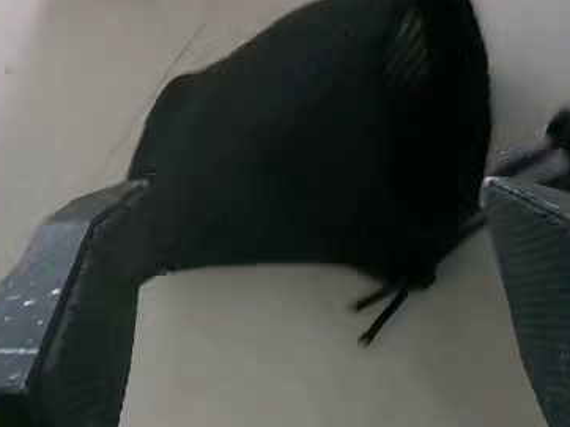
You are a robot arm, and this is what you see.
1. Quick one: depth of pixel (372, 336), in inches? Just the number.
7.1
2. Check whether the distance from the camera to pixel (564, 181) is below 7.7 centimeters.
no
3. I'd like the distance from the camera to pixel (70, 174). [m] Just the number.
0.333
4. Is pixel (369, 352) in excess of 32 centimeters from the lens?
no
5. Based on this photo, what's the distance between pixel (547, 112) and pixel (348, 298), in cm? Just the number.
7.7
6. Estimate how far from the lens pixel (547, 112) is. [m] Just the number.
0.169
